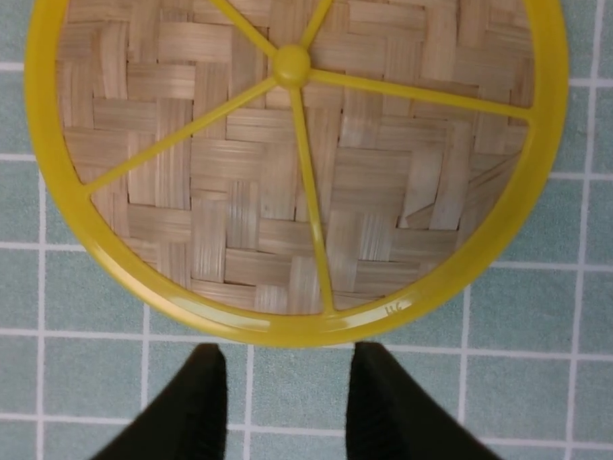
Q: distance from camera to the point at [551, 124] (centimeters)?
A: 25
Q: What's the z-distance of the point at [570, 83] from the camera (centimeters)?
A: 26
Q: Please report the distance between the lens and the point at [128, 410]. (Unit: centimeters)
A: 26
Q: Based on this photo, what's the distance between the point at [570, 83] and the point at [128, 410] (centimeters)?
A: 24
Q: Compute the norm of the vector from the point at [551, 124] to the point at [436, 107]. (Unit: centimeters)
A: 5
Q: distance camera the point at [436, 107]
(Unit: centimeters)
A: 24
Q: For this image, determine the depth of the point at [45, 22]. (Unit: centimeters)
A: 24
